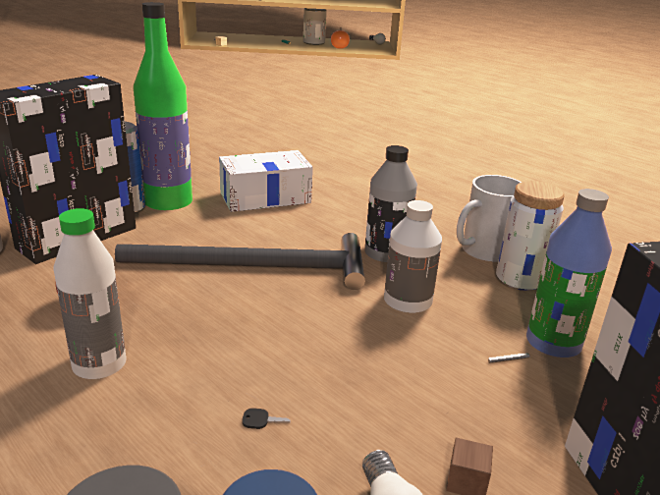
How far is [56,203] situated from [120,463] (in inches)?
15.99

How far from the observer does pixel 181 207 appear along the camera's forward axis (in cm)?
101.7

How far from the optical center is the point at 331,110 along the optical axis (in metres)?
1.518

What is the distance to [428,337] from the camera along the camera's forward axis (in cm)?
75.0

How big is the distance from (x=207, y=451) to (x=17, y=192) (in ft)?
1.444

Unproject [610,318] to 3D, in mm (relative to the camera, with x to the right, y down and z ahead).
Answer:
(232, 59, 529)

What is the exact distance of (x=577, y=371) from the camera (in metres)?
0.708

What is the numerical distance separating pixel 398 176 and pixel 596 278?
28.6 cm

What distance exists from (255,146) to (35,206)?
1.750ft

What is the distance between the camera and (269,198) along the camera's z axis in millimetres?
1027

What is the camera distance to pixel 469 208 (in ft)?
2.869

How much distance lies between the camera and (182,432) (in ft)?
1.971

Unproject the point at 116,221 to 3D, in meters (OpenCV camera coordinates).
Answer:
(-0.305, -0.037, 0.919)

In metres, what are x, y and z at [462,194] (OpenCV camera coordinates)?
(0.231, -0.092, 1.119)

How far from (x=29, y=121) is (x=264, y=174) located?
0.348m

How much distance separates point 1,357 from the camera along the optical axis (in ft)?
2.235

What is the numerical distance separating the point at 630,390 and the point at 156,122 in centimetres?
71.8

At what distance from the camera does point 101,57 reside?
73.22 inches
